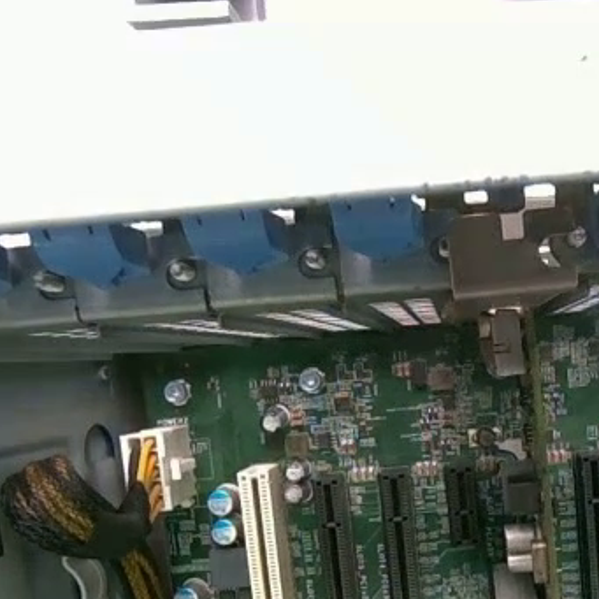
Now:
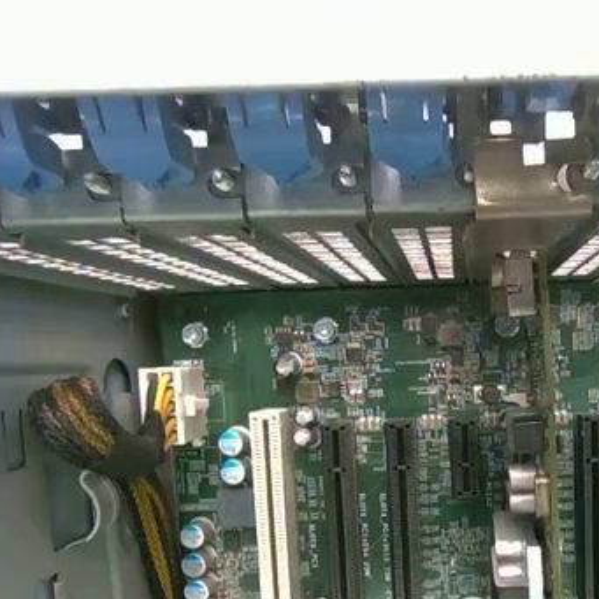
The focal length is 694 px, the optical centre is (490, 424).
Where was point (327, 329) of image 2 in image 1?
[314, 379]
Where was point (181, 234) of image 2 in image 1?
[144, 322]
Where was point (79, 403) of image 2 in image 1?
[55, 489]
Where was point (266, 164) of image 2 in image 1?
[225, 259]
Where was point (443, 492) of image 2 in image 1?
[442, 540]
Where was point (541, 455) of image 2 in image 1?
[539, 515]
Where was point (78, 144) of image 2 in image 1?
[25, 242]
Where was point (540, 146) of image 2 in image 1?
[519, 216]
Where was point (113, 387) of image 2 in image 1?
[95, 454]
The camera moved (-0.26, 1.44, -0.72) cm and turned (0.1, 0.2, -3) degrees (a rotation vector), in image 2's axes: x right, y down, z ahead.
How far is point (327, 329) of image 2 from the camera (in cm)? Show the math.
In image 1: (314, 379)
Lens distortion: small
Without the rotation = (314, 379) rotated by (-0.1, -0.2, 3) degrees = (314, 371)
Parallax in y = 371 - 329 = 42 px
Pixels from centre = 371 - 424 = -53 px
Depth = (focal length · move down - pixels from centre · move ahead) / parallax = (694 · 1.44 - (-53) · (-0.72)) / 42 = (999.36 - 38.16) / 42 = 961.2 / 42 = 22.9 cm
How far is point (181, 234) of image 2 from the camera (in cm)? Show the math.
In image 1: (144, 322)
Lens distortion: small
Without the rotation = (144, 322) rotated by (-0.1, -0.2, 3) degrees = (147, 305)
Parallax in y = 305 - 234 = 71 px
Pixels from centre = 305 - 424 = -119 px
Depth = (focal length · move down - pixels from centre · move ahead) / parallax = (694 · 1.44 - (-119) · (-0.72)) / 71 = (999.36 - 85.68) / 71 = 913.68 / 71 = 12.9 cm
